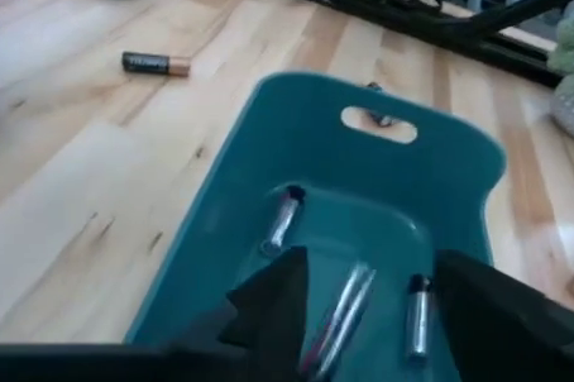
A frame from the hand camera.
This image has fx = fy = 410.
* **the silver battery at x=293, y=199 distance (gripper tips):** 15.2 centimeters
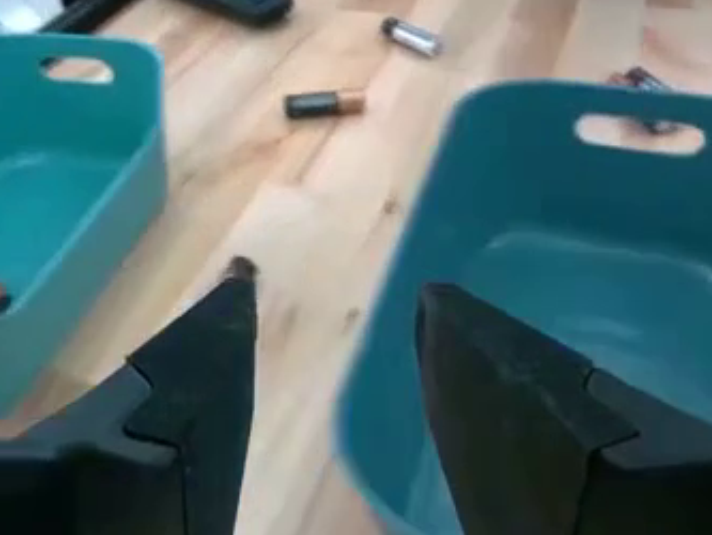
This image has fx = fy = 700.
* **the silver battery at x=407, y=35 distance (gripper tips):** 41.0 centimeters
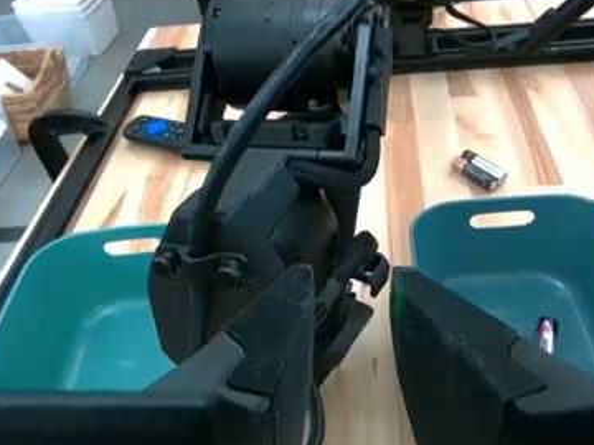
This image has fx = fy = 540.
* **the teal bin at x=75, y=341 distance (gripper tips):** 39.0 centimeters
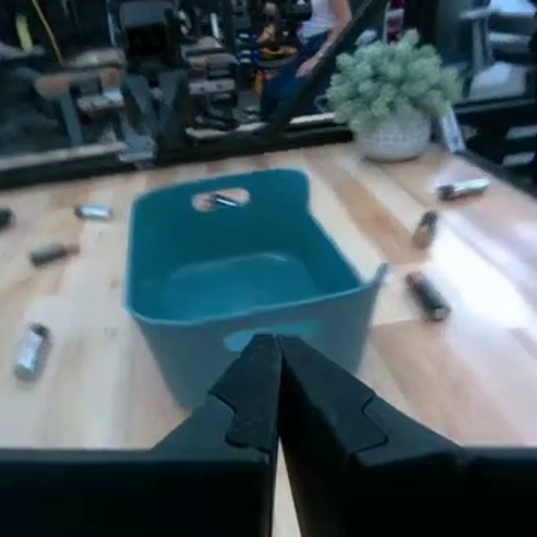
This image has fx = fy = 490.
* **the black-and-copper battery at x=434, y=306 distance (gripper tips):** 26.4 centimeters
